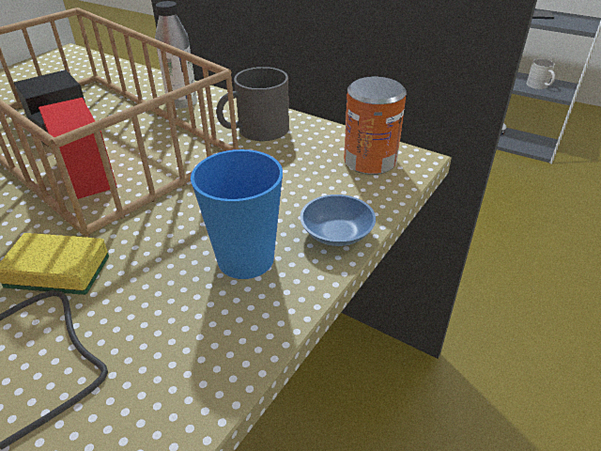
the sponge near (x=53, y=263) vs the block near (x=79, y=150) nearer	the sponge
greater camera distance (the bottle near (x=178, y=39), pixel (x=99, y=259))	the bottle near (x=178, y=39)
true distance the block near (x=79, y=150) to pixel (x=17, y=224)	0.115m
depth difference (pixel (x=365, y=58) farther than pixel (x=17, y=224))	0.388m
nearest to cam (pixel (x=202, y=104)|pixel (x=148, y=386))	pixel (x=148, y=386)
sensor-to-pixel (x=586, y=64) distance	1.833m
